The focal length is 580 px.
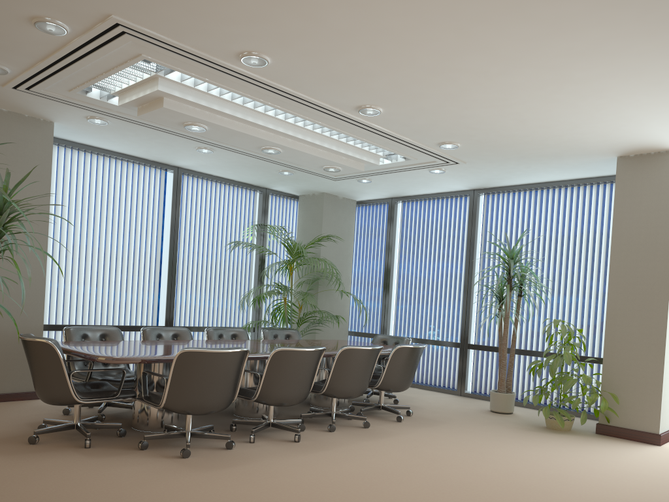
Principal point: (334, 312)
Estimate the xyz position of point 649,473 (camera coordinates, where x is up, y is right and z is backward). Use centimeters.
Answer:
(-135, 263, -482)

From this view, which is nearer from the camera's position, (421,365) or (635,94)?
(635,94)

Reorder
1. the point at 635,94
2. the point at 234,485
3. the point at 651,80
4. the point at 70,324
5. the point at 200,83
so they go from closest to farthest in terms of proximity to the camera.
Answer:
the point at 234,485
the point at 651,80
the point at 635,94
the point at 200,83
the point at 70,324

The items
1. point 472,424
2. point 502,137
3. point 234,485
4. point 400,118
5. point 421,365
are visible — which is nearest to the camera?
point 234,485

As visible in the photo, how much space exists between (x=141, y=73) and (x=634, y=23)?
371 cm

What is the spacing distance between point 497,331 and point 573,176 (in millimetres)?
2313

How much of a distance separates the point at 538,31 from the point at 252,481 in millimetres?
3476

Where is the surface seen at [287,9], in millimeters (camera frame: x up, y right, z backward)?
(1857, -291, -3535)

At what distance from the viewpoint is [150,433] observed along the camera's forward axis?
515cm

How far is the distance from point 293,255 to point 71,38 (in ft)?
16.3

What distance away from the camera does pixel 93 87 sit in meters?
5.16

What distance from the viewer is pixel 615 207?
6.29 m

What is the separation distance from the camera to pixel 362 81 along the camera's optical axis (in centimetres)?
460

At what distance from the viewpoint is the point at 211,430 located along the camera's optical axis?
509cm

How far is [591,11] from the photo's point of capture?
3.34 m

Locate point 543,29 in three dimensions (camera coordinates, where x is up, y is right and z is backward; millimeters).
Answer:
(1761, 1298, -3584)

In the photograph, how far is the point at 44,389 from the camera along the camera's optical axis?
14.8ft

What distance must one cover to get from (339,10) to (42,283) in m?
4.54

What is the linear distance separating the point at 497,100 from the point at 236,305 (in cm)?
547

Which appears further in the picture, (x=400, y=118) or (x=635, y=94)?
(x=400, y=118)

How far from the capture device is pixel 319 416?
19.4 feet

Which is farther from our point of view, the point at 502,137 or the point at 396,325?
the point at 396,325

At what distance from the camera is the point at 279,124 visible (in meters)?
5.77
